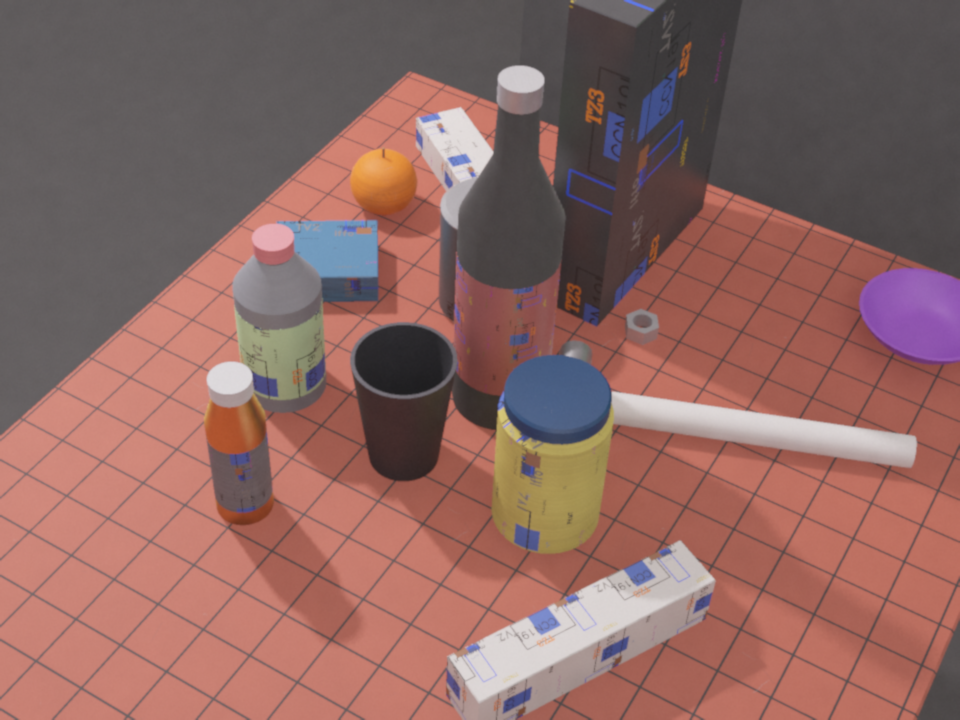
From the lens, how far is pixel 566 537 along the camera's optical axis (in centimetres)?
103.2

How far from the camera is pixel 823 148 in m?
1.59

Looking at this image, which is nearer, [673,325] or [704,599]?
[704,599]

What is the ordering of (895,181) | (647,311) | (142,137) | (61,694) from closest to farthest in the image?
(61,694) < (647,311) < (895,181) < (142,137)

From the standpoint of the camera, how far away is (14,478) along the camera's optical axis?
1.08 metres

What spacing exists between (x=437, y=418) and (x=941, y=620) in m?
0.38

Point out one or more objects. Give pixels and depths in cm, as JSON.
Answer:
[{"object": "bottle", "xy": [238, 446], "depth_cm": 99.6}]

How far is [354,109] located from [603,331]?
1438mm

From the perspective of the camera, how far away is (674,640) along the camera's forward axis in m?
1.00

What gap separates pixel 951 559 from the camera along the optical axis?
1.06 metres

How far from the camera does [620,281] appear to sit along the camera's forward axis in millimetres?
1217

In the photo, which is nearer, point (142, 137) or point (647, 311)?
point (647, 311)

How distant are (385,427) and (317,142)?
151.5cm

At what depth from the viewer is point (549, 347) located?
3.599 feet

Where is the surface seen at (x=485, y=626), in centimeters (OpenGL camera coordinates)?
(0.4, -18.4, -100.4)

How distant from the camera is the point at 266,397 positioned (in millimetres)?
1126

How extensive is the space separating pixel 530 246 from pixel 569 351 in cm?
17.9

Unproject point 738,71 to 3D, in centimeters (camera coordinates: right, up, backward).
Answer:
(28.2, 31.5, -158.2)
